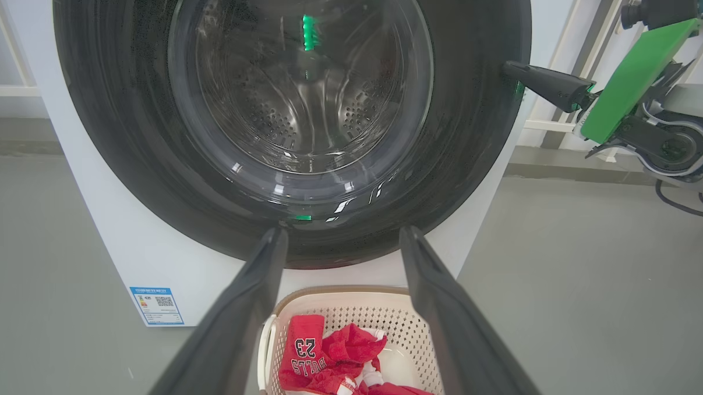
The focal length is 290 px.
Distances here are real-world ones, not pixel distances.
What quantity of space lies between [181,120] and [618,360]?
0.91 metres

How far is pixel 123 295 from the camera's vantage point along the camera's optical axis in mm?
598

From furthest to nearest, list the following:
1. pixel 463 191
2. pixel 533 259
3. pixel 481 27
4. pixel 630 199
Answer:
pixel 630 199
pixel 533 259
pixel 463 191
pixel 481 27

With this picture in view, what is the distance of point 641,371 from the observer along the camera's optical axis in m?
0.56

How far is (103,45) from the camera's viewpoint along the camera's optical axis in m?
0.25

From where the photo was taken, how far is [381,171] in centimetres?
40.5

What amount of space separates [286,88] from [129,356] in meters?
0.56

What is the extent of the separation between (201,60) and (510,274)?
2.760 ft

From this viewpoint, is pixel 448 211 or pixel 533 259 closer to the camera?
pixel 448 211

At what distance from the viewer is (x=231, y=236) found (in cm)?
38.9

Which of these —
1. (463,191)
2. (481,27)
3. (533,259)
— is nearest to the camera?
(481,27)

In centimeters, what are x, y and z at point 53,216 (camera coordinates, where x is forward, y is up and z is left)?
(78.0, -5.9, 88.6)

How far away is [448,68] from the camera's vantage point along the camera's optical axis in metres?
0.31

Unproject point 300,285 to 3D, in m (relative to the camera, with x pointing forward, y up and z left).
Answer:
(0.506, -0.157, 0.091)

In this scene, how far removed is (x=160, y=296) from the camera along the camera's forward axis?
1.596 feet

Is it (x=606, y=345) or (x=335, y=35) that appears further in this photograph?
(x=606, y=345)

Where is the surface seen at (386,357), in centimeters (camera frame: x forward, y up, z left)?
(54.4, -30.1, -6.5)

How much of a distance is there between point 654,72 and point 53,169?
1.54m

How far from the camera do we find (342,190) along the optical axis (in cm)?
42.2

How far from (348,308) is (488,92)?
1.356 ft

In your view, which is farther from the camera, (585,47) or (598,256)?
(585,47)

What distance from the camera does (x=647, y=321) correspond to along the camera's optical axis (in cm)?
67.5

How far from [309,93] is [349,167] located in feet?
0.38
